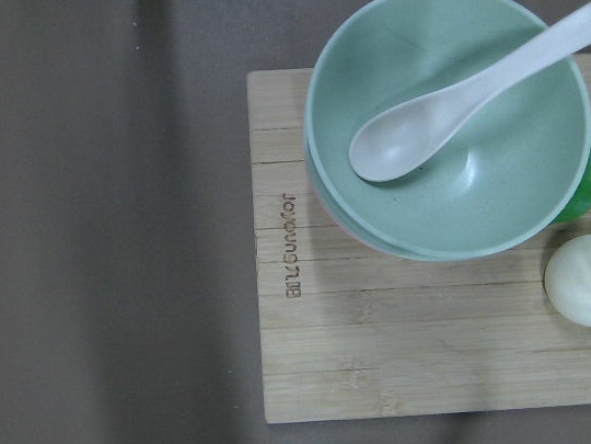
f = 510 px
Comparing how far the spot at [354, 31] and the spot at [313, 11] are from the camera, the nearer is the spot at [354, 31].
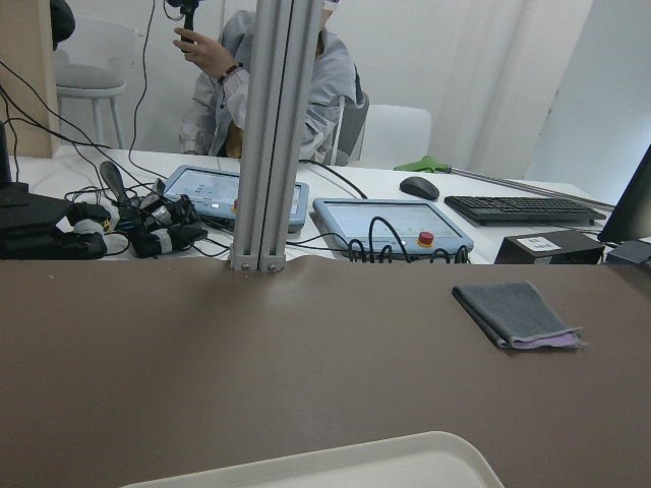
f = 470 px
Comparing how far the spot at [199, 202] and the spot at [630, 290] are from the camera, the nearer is the spot at [630, 290].
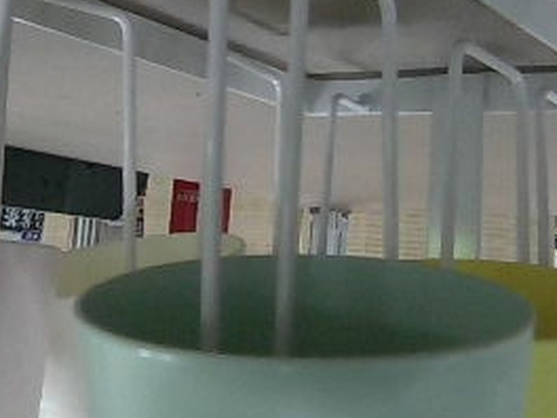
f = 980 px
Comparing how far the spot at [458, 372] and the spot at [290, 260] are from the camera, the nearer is the spot at [458, 372].
